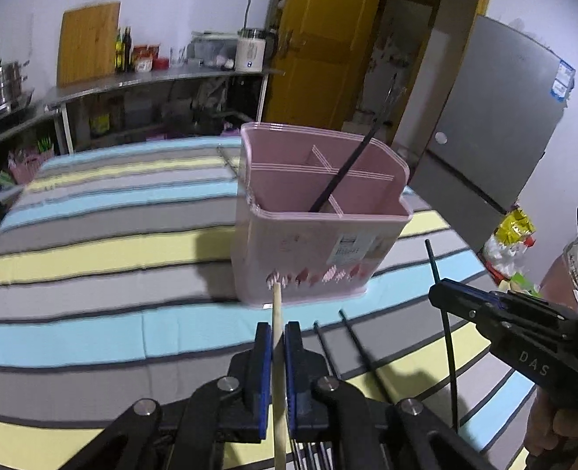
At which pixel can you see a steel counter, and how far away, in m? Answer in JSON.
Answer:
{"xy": [104, 90], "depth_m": 0.771}

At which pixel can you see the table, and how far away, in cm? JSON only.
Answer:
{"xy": [104, 266], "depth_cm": 23.7}

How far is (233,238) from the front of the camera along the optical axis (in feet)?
1.003

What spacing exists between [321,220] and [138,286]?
183 mm

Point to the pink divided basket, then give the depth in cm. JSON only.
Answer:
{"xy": [302, 257], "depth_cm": 22.2}

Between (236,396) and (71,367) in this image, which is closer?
(236,396)

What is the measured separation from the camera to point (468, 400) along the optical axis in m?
0.207

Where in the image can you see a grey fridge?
(500, 125)

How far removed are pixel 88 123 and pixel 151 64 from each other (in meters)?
0.438

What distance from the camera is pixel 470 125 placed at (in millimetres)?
900

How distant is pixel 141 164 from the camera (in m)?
0.401

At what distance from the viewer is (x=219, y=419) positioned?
0.062 m

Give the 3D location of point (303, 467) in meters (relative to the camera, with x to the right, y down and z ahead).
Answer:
(0.014, 0.173, 0.148)

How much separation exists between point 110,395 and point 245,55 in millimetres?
1400

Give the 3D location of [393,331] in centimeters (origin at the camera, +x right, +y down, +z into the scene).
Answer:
(11.2, 10.0, 26.0)

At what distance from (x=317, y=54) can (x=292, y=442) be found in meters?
1.849

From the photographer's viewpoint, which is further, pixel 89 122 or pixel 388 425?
pixel 89 122

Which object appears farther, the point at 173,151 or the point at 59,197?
the point at 173,151

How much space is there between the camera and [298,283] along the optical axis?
248 mm

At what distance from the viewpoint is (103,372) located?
0.537ft

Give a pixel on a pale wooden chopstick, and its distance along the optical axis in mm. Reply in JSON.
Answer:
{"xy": [279, 420], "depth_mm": 94}

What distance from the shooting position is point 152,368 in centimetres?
18.0
